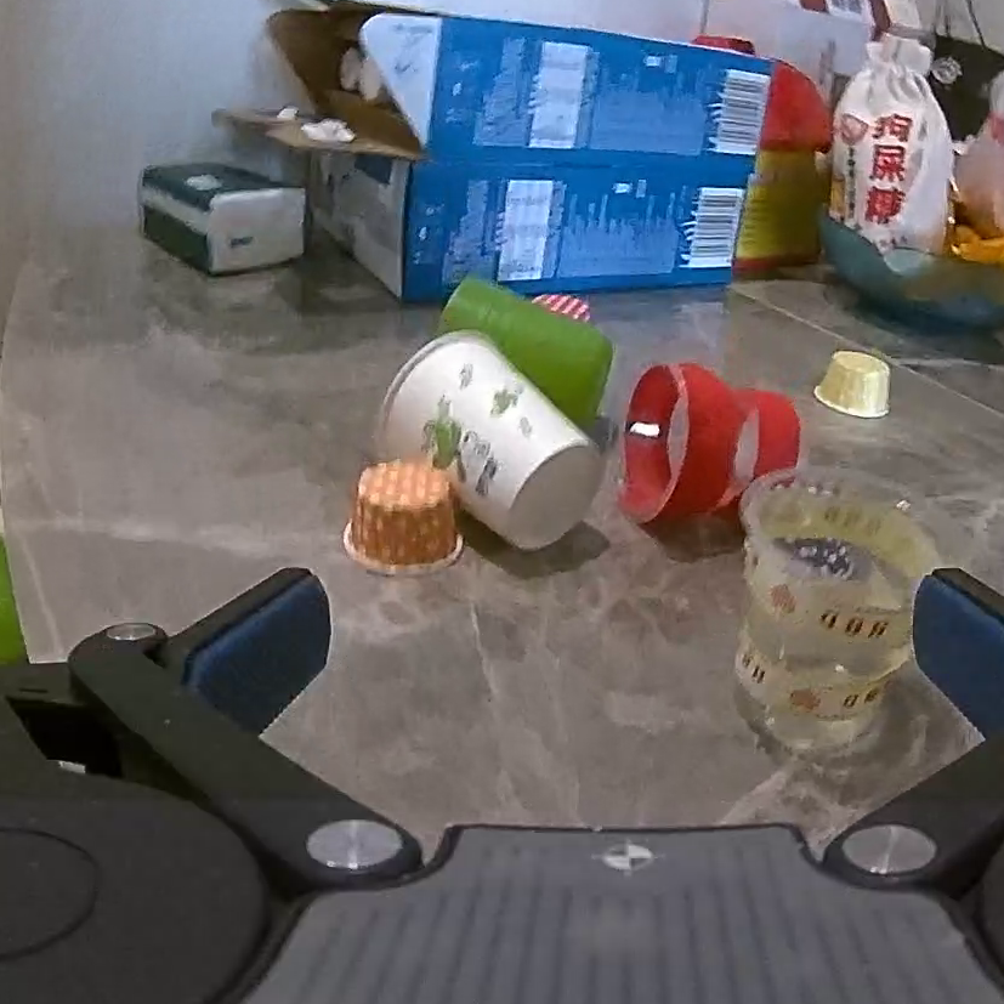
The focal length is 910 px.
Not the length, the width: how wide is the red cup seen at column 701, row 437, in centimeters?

8.4 cm

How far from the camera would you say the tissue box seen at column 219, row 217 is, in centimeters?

62.6 cm

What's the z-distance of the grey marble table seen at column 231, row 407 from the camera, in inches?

17.8 in

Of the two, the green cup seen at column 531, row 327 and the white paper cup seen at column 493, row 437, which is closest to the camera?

The white paper cup

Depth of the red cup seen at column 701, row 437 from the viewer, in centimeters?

37.3 cm

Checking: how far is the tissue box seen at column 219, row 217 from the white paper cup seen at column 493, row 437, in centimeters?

39.2 cm

